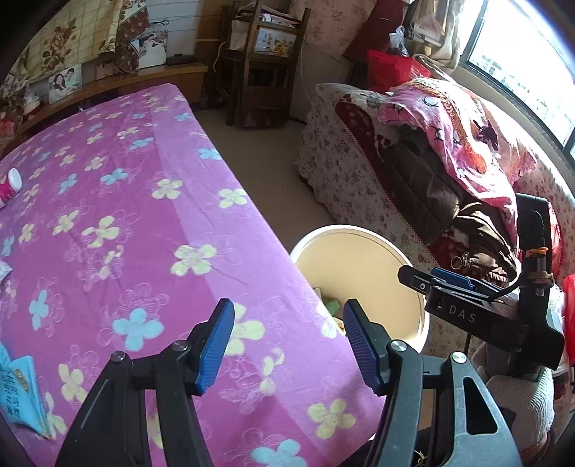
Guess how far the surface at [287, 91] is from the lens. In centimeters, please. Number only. 116.4
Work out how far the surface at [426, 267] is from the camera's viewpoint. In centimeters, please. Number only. 54.8
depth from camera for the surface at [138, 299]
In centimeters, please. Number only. 15.1
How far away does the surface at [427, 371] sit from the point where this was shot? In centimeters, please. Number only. 6.2
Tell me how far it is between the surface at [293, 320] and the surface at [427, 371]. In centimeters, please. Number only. 12.6
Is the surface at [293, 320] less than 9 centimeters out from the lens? No
